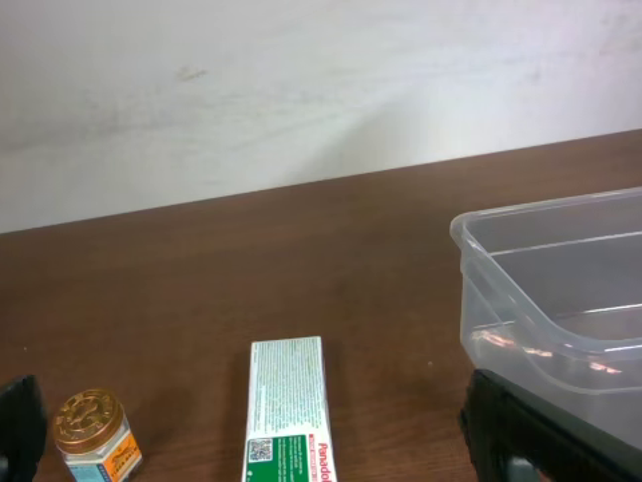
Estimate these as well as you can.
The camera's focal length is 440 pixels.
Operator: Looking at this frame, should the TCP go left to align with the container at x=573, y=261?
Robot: no
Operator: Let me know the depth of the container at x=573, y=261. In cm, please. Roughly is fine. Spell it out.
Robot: thirty-one centimetres
